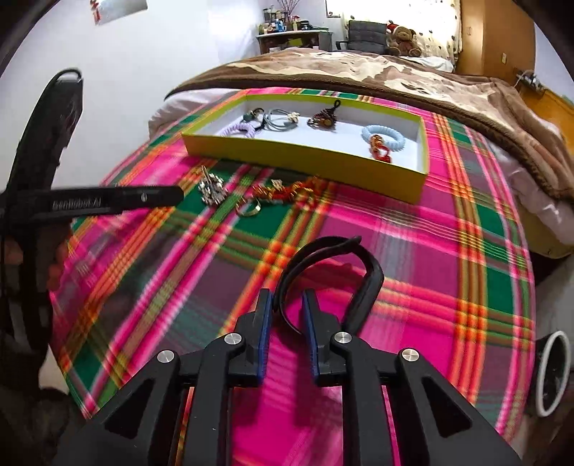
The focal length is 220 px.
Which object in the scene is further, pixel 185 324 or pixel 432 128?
pixel 432 128

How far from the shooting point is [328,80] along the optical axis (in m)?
0.456

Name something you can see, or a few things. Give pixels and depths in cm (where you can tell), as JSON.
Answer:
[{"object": "black headband", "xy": [370, 276], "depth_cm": 12.5}, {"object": "white round bin", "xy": [553, 373]}]

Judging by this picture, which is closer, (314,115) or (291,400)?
(291,400)

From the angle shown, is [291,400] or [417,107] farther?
[417,107]

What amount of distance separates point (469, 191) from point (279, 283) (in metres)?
0.217

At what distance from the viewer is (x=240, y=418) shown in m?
0.091

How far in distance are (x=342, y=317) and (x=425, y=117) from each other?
14.04 inches

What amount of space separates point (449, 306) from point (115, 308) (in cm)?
25.2

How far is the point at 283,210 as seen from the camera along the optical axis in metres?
0.178

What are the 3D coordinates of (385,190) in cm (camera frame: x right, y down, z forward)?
(8.5, -4.3, 17.1)

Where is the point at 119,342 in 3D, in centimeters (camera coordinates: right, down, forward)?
(-12.6, 7.7, 11.9)

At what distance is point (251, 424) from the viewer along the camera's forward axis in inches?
3.47

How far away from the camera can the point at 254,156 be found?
0.696ft

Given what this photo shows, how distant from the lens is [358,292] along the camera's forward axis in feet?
0.403

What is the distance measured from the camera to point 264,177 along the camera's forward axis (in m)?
0.207

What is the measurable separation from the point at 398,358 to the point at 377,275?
0.213 ft

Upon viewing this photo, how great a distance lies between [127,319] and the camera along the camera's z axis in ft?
0.429
